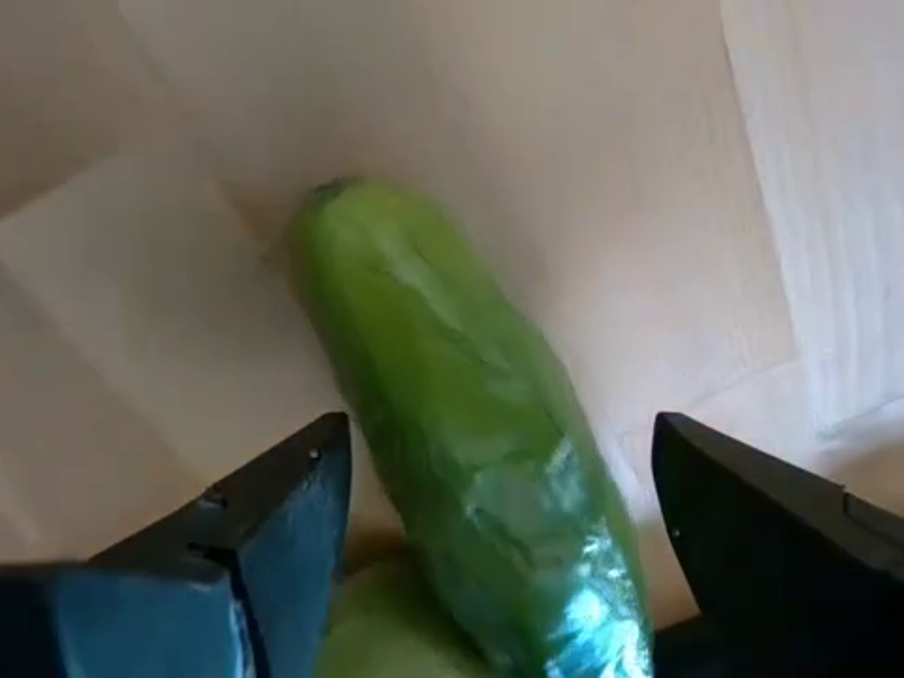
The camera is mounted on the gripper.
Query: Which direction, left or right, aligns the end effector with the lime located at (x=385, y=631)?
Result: Left for the lime located at (x=385, y=631).
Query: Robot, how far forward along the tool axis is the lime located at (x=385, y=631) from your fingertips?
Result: About 0.9cm.
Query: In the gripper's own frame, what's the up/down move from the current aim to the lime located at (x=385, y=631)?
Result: Roughly 5.4cm down.
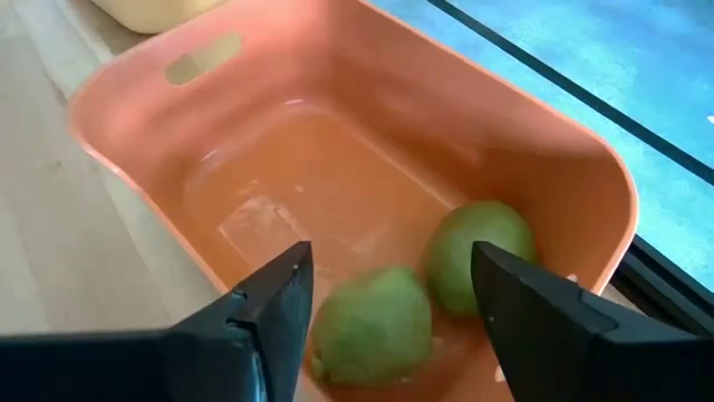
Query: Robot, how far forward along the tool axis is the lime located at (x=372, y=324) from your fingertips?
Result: About 2.2cm.
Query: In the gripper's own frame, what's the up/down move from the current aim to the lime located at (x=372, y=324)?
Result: Roughly 4.1cm down.
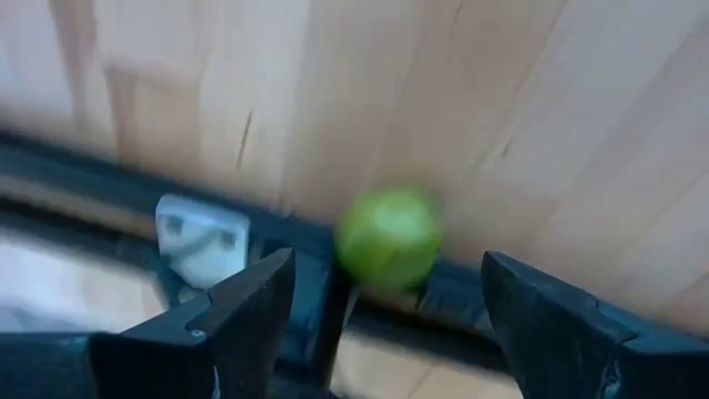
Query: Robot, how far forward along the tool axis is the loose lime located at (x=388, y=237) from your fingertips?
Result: About 5.6cm.
